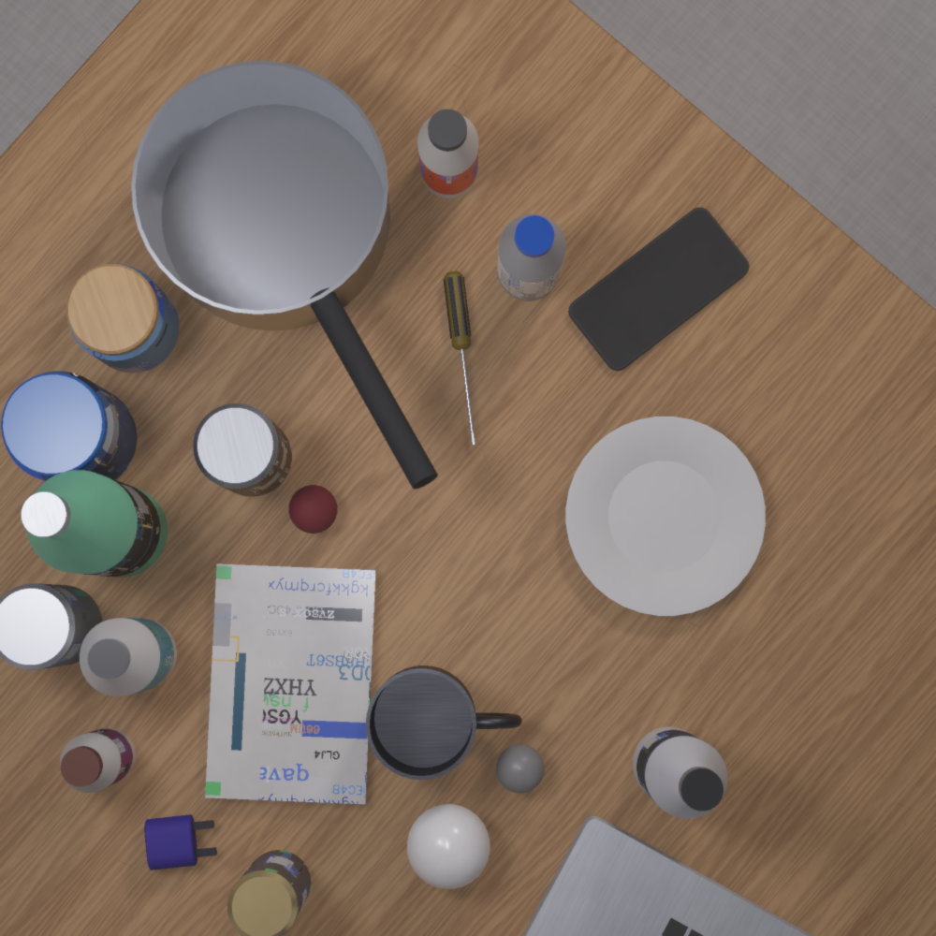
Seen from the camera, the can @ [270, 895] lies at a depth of 1.48 m.
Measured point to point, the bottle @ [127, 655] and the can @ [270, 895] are 0.21 m apart.
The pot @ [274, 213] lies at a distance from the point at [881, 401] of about 0.53 m.
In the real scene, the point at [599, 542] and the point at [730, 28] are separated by 1.20 m, point to point.
